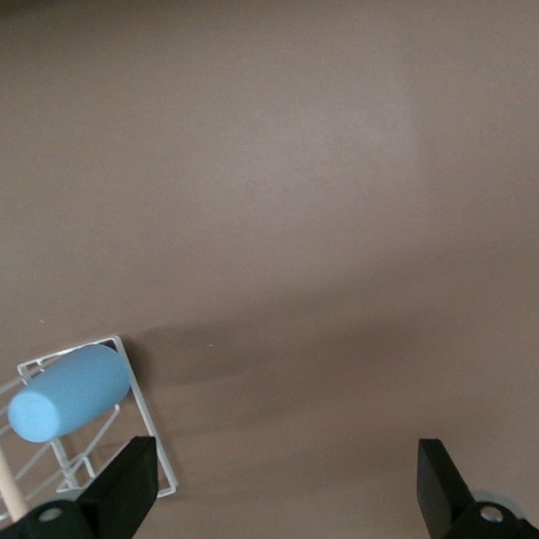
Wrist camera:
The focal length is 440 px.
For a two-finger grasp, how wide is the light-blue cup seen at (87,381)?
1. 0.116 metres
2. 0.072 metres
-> 2
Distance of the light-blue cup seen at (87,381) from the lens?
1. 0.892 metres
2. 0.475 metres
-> 2
